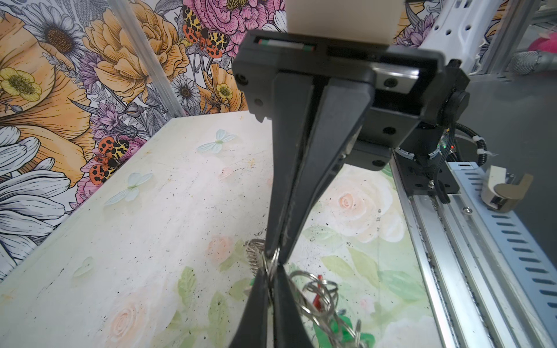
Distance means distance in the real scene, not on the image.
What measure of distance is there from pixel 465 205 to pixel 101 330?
0.54m

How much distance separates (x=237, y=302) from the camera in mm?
259

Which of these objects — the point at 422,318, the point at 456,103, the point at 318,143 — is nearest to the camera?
the point at 318,143

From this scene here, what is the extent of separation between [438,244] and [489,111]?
1.139 feet

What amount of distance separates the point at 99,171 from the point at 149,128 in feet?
0.72

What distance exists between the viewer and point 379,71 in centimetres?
9.2

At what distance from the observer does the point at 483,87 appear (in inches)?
18.38

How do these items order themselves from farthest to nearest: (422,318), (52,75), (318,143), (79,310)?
(52,75) > (79,310) > (422,318) > (318,143)

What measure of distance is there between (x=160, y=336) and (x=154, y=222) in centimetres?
20.0

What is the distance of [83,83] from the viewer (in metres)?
0.53

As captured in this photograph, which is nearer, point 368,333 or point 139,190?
point 368,333

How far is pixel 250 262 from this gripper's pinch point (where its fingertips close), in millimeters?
208

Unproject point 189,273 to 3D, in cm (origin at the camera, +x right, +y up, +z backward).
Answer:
(-12.7, -15.4, -30.2)

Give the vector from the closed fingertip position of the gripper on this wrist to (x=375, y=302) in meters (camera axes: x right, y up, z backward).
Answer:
(0.123, -0.097, -0.134)

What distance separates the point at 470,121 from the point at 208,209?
0.56m

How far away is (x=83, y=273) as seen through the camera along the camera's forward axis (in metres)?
0.34

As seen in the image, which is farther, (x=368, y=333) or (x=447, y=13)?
(x=447, y=13)

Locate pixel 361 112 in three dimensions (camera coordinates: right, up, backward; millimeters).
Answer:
(37, 22, -81)

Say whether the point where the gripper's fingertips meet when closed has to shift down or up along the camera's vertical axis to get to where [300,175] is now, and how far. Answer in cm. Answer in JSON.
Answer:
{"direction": "up", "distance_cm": 4.8}

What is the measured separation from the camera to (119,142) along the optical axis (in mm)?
622

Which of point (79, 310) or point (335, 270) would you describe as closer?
point (335, 270)

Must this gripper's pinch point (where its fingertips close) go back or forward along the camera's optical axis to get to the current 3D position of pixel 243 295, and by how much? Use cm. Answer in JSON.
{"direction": "forward", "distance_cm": 16.9}

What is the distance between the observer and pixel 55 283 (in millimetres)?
344

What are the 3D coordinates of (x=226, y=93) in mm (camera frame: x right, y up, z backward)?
(-170, 260, -737)

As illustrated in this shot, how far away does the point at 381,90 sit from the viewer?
3.90 inches

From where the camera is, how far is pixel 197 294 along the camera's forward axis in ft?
0.91

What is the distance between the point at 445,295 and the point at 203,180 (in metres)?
0.44
